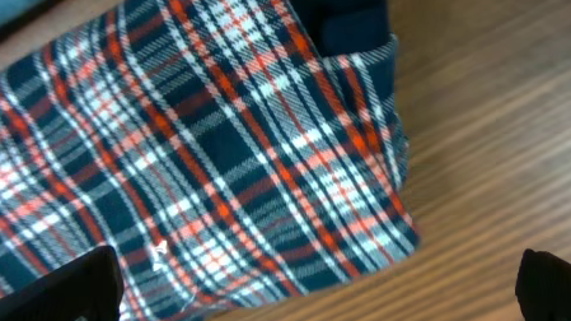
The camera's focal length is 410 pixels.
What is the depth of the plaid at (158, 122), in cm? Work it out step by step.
Real size: about 16.6 cm
Endpoints: (96, 20), (269, 302)
Apparent size = sqrt((269 - 96)^2 + (302 - 20)^2) = 331 px
Depth = focal length * real size / apparent size = 410 * 16.6 / 331 = 20.6 cm
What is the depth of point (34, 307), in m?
0.066
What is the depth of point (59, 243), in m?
0.216
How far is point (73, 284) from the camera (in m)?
0.076
